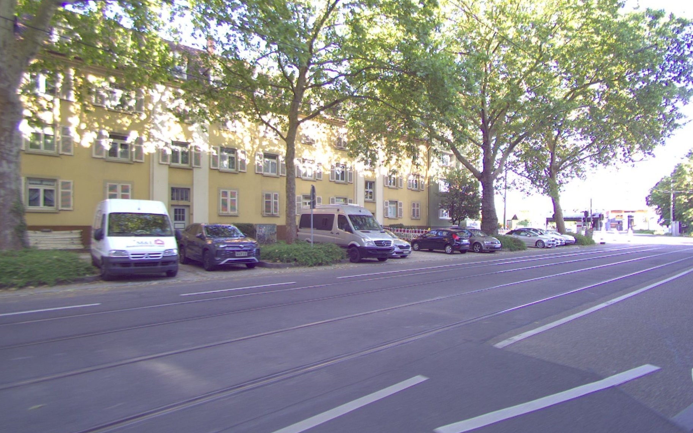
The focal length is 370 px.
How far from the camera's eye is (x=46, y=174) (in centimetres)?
2015

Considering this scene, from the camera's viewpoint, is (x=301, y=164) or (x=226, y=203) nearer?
(x=226, y=203)

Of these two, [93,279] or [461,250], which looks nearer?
[93,279]

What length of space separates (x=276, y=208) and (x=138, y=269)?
1867cm

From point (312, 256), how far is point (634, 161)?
31.2 metres

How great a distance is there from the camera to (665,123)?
99.5ft

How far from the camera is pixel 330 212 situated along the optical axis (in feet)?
58.9

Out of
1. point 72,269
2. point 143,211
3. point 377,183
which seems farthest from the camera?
point 377,183

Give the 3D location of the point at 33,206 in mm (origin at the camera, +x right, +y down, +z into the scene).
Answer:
(-16458, -507, 19741)

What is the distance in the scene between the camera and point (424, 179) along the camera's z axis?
40.9 metres

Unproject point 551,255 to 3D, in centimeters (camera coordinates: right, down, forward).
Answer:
(965, 179, 1744)

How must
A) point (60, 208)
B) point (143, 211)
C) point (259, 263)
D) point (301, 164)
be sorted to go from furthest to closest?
point (301, 164)
point (60, 208)
point (259, 263)
point (143, 211)

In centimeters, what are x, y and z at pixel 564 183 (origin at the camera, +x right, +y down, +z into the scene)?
(2281, -334, 3892)

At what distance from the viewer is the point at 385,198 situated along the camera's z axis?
36903mm

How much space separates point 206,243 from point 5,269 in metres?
5.23

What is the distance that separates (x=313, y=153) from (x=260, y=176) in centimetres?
542

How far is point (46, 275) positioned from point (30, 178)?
14.2 metres

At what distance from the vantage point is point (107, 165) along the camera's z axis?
71.9 feet

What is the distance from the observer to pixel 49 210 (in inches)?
795

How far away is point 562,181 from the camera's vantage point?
112ft

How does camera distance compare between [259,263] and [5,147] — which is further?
[259,263]

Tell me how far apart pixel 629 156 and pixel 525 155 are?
7.96 metres

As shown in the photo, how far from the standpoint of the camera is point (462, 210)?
38590mm
